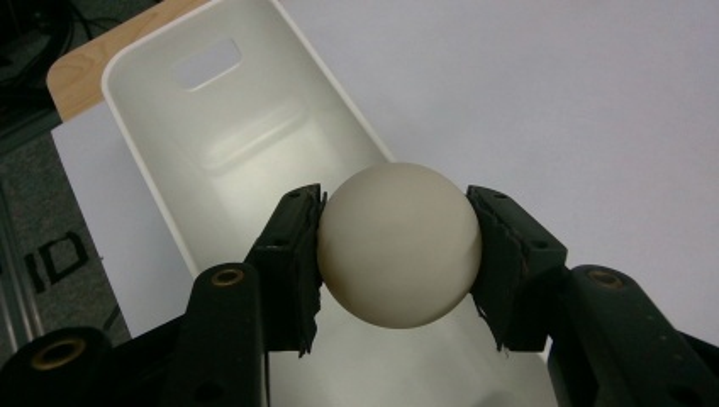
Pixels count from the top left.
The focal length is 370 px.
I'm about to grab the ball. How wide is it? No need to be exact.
0.04 meters
